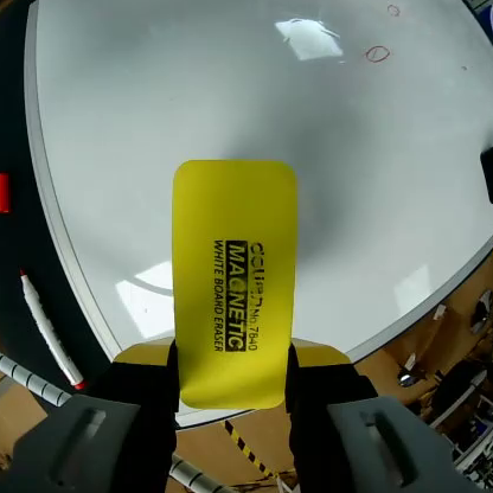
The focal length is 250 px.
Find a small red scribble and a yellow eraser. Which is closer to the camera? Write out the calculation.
Small red scribble: at (377, 55), depth ≈ 17.9 cm
Yellow eraser: at (235, 206), depth ≈ 8.6 cm
Comparison: 8.6 < 17.9
Closer to the camera: yellow eraser
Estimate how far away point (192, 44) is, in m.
0.170
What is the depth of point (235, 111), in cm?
17.6
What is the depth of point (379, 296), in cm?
19.4
